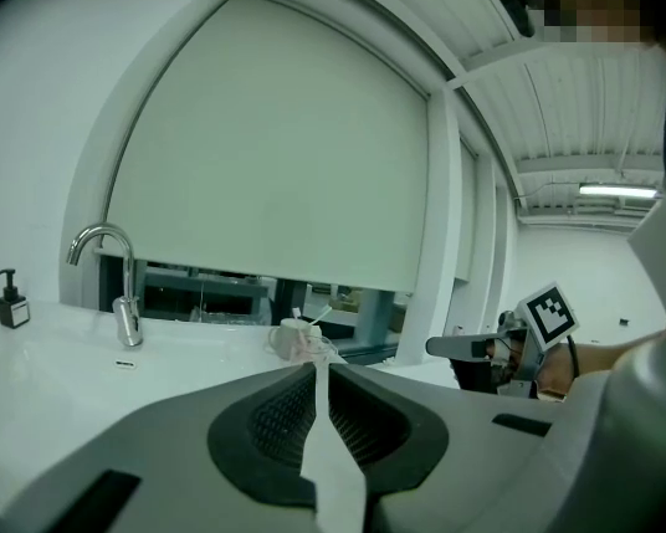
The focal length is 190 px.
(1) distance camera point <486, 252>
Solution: Point <486, 252> sits about 168.0 centimeters away.
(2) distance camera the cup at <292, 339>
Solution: The cup at <292, 339> sits about 42.9 centimeters away.
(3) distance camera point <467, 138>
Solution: Point <467, 138> sits about 158.9 centimeters away.
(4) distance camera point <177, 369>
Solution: Point <177, 369> sits about 27.0 centimeters away.
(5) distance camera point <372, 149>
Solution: Point <372, 149> sits about 92.6 centimeters away.
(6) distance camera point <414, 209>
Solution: Point <414, 209> sits about 115.0 centimeters away.
